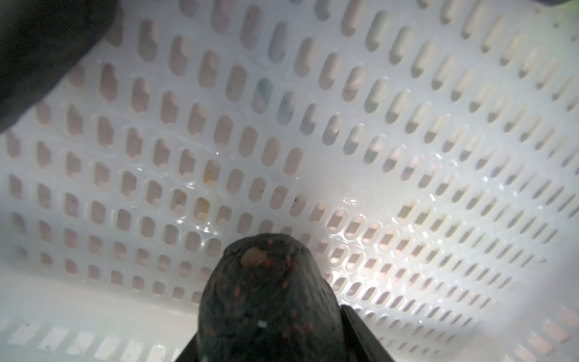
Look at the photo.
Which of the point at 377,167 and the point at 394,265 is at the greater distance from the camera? the point at 394,265
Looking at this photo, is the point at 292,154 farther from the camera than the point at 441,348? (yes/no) no
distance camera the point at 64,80 ~65 millimetres
